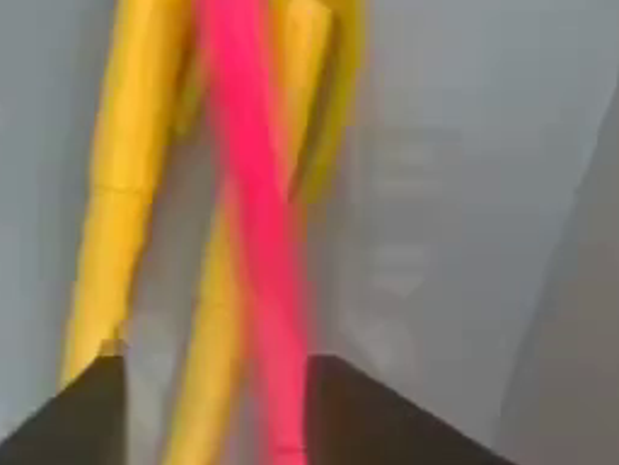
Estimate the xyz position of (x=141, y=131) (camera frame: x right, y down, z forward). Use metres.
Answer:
(-0.026, -0.015, 0.119)

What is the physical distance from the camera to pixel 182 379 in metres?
0.13

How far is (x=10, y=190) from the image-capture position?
124 mm

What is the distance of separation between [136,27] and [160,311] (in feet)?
0.16

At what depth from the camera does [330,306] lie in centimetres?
14.0

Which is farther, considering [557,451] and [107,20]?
[557,451]

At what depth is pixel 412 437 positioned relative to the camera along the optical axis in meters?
0.08

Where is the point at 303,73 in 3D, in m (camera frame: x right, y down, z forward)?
(-0.001, -0.024, 0.121)

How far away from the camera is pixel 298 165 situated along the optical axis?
0.417 feet

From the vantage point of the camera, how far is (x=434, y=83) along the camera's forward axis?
135mm

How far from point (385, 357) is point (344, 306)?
0.040 feet

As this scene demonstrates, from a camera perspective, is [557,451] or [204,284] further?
[557,451]

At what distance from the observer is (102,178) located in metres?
0.12

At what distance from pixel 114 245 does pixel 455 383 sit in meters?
0.07

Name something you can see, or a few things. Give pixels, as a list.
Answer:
- pink marker (255,301)

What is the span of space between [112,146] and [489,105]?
62 mm

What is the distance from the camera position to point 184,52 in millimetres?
120

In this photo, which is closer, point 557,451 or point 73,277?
point 73,277
